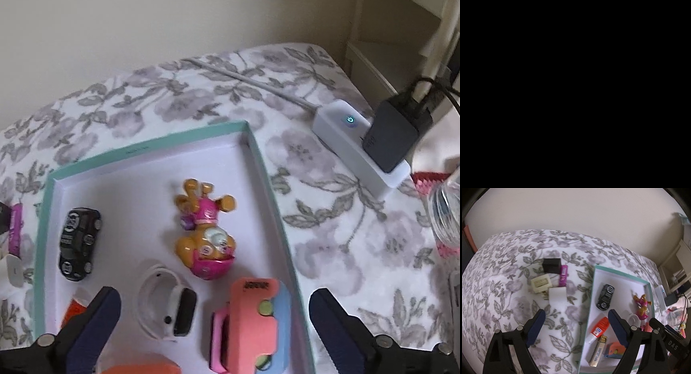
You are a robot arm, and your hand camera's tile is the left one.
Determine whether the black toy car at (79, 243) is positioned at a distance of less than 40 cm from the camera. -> yes
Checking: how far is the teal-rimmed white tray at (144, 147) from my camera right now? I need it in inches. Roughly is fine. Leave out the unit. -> 10
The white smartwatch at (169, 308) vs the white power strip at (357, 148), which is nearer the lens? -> white smartwatch
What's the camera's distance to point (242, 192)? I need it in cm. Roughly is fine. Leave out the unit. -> 23
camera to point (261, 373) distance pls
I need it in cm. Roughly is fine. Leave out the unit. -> 12
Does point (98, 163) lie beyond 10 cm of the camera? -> yes
